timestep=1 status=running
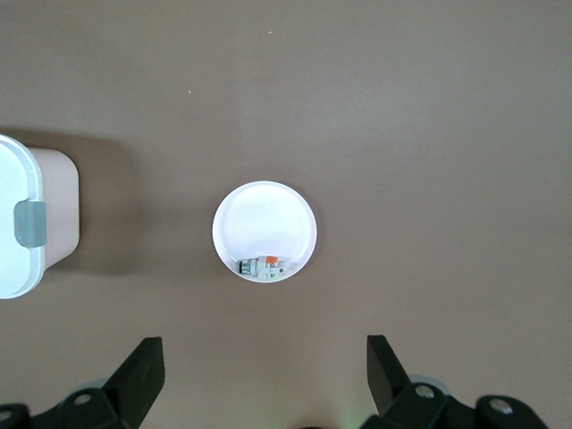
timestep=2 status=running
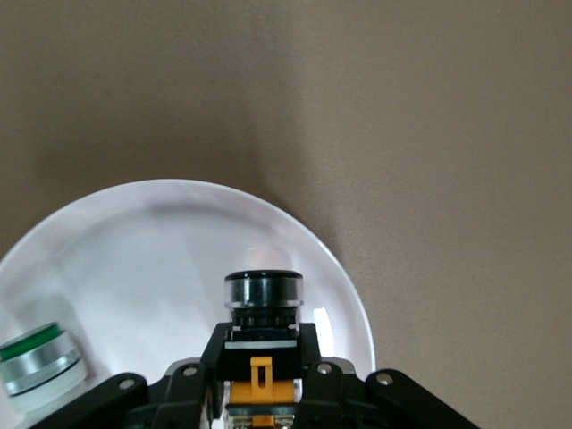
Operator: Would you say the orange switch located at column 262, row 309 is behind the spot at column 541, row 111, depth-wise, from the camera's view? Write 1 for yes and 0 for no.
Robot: 0
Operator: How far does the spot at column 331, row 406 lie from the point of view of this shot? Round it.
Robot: 0.09 m
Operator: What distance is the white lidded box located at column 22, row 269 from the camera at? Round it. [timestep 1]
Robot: 0.49 m
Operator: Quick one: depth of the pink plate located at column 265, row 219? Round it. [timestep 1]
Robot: 0.62 m
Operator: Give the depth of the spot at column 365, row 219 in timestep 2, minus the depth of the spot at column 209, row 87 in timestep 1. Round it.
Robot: -0.41 m
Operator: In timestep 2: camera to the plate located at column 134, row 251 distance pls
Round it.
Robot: 0.16 m
